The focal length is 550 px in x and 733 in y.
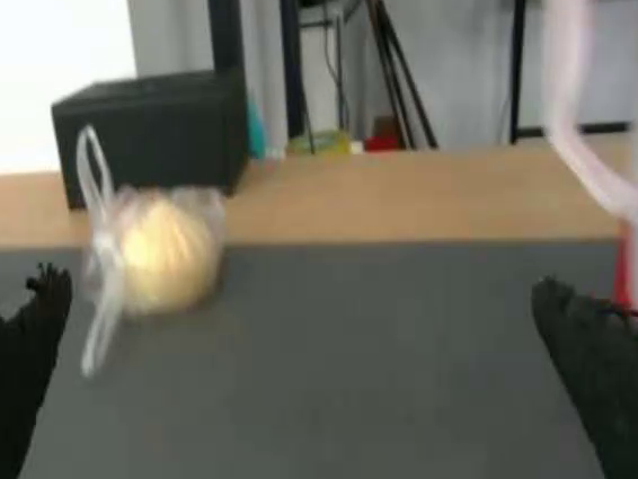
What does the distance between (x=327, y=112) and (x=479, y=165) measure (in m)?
1.29

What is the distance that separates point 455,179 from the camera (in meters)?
0.61

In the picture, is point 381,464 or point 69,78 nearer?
point 381,464

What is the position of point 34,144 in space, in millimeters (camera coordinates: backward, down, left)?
(-796, -109, 432)

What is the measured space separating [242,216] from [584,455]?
0.37 m

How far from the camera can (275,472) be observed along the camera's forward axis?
0.949 feet

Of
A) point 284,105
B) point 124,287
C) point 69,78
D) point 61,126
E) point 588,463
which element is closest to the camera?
point 588,463

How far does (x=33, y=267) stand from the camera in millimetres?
511

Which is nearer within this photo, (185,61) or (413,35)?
(185,61)

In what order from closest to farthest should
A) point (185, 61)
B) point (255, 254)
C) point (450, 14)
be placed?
point (255, 254)
point (185, 61)
point (450, 14)

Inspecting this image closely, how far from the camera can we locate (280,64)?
1456 mm

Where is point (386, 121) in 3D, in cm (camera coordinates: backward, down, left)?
(-287.0, -44.4, -33.0)

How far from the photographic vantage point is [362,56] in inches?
102.21

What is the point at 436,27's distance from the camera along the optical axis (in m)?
2.75

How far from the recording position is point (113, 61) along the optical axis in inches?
29.43

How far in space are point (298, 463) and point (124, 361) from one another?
0.16 meters

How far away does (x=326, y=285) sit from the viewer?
448 mm

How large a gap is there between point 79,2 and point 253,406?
586 millimetres

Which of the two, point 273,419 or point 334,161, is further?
point 334,161

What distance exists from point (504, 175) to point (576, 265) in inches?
7.20

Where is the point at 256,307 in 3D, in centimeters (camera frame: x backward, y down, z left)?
(-42.5, 4.0, 4.9)

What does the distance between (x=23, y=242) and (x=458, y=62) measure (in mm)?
2507

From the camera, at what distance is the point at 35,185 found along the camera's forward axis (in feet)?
2.42
